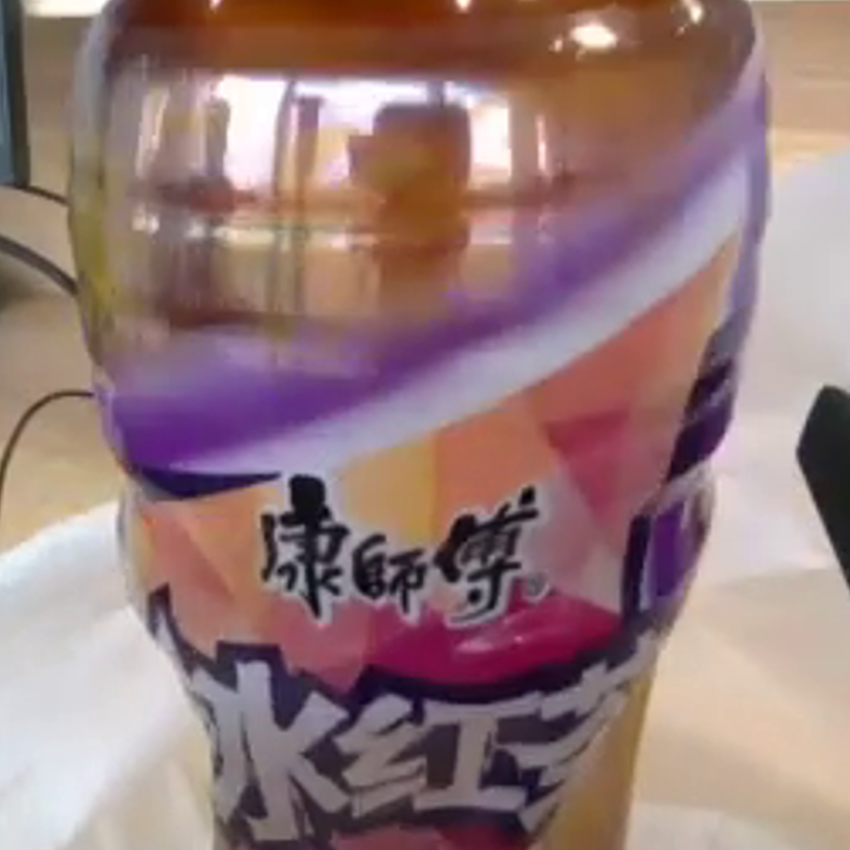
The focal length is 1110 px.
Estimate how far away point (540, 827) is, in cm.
10.9
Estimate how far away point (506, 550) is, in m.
0.089
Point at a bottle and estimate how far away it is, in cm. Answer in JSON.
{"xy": [421, 174], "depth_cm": 7.8}
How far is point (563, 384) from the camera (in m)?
0.084
